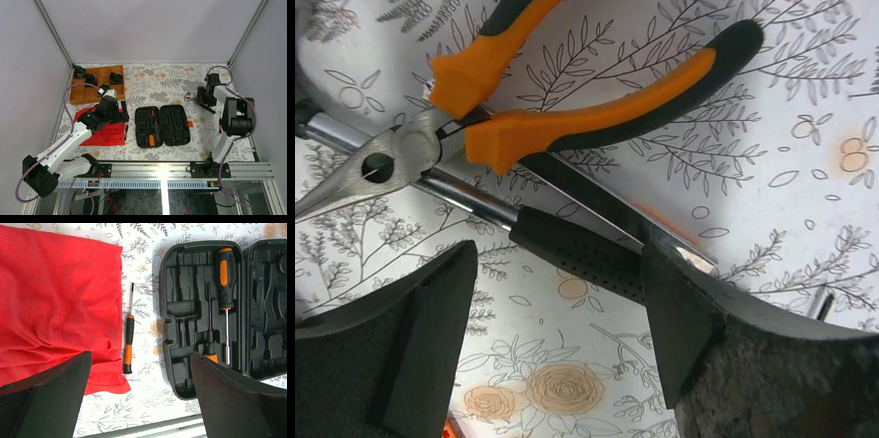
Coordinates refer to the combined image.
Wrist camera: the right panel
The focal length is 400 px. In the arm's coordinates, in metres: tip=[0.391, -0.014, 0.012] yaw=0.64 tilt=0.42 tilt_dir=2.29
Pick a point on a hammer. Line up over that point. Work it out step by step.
Hammer: pixel (581, 250)
Spot straight below the gripper: (557, 248)
Offset right in the picture ~ 0.008 m
Offset up in the picture ~ 0.001 m
Picture right, in the arm's axes = (cos(yaw), sin(yaw)) = (cos(0.64), sin(0.64)) = (0.802, 0.597)
Picture up, in the arm's axes = (-sin(yaw), cos(yaw)) = (-0.597, 0.802)
Move = offset right * picture right + offset up * picture up = 0.008 * (0.802, 0.597) + 0.001 * (-0.597, 0.802) = (0.006, 0.006) m
Target = tip + move = (0.391, -0.014) + (0.006, 0.006) = (0.397, -0.008) m
Distance to move = sqrt(0.006**2 + 0.006**2) = 0.008 m
Lined up before moving (within 0.02 m)? 0.008 < 0.02, so yes
